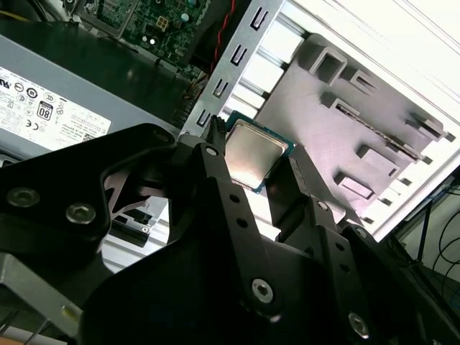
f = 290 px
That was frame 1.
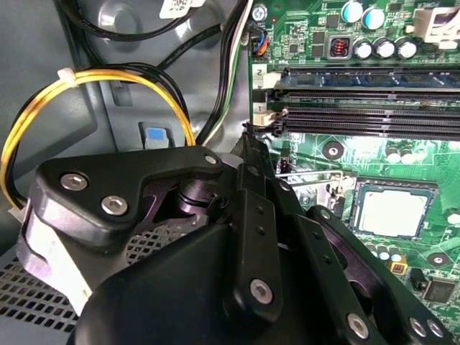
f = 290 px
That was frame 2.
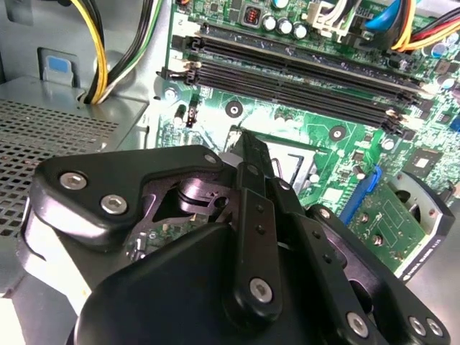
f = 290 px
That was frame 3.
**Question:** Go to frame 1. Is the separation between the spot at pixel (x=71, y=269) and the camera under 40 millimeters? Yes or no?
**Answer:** no

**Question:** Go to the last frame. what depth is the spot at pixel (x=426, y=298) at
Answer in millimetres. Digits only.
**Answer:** 264

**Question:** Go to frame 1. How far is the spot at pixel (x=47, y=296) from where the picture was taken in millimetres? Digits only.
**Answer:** 62

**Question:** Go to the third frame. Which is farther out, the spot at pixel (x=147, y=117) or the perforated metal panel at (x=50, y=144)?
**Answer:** spot at pixel (x=147, y=117)

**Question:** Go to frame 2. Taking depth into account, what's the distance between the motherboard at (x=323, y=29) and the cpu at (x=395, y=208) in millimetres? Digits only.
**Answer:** 109

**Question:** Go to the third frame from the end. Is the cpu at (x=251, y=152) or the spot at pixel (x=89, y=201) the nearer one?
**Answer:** spot at pixel (x=89, y=201)

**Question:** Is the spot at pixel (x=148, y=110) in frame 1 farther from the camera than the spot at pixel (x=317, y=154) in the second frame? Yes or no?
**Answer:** yes

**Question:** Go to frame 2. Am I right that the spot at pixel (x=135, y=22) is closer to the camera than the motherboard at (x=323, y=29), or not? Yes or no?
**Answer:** no

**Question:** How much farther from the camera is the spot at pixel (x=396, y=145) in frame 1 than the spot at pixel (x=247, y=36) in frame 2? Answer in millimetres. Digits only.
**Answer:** 211

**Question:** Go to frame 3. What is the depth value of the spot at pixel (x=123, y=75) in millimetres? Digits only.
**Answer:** 173

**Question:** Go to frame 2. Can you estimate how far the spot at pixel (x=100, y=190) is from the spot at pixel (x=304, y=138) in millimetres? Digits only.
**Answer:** 124

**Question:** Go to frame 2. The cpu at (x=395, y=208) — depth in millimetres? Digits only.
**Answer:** 167

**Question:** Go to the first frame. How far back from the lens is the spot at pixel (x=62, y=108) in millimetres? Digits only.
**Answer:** 192

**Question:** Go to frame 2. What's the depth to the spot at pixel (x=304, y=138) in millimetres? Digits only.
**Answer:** 168

